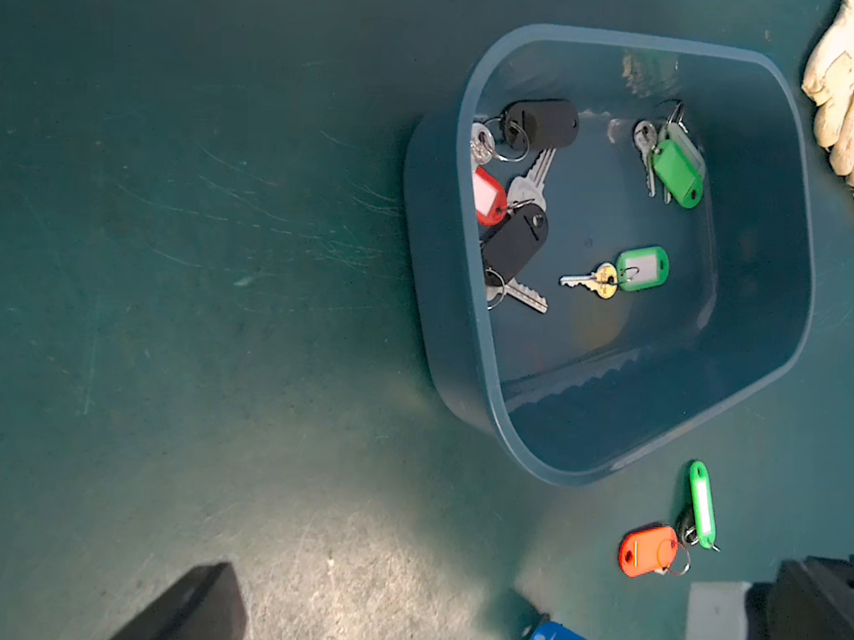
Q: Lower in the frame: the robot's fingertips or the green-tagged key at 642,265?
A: The robot's fingertips.
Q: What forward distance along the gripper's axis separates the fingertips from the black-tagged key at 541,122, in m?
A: Approx. 0.212 meters.
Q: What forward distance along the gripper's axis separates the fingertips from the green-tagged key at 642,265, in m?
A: Approx. 0.222 meters.
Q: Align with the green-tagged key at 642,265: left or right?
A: Right.
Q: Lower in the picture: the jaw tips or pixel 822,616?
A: Pixel 822,616.
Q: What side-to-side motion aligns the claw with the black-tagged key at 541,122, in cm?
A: Right 1.7 centimeters.
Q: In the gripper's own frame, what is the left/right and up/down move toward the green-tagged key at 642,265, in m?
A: Right 0.078 meters / down 0.073 meters.
